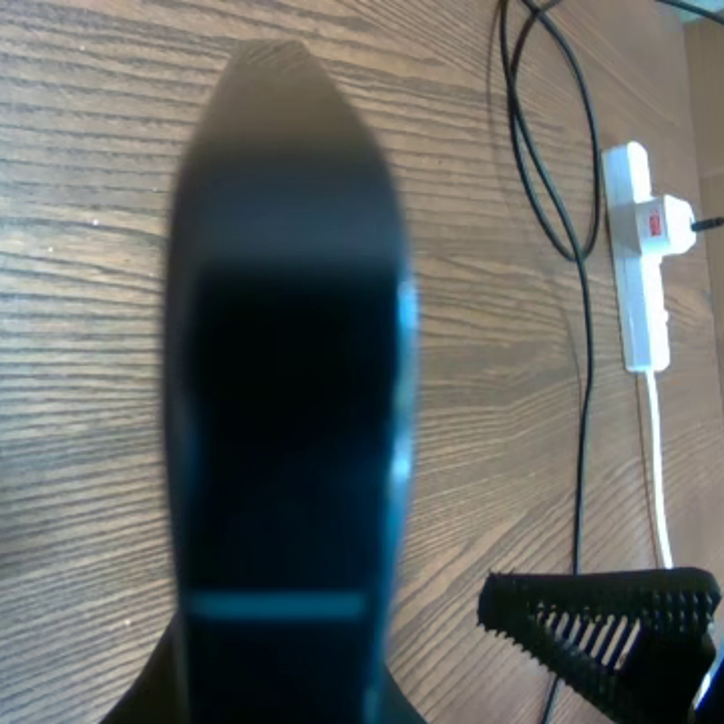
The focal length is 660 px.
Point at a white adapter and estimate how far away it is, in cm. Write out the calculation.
Location: (650, 222)
Opposite edges: (643, 150), (666, 366)
Apparent size = sqrt((666 - 643)^2 + (366 - 150)^2) = 217 px
Real size: about 19.9 cm
Distance from the camera = focal length * real size / apparent size = 660 * 19.9 / 217 = 60.5 cm
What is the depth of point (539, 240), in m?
0.47
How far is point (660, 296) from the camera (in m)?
0.60
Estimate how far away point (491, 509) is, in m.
0.39
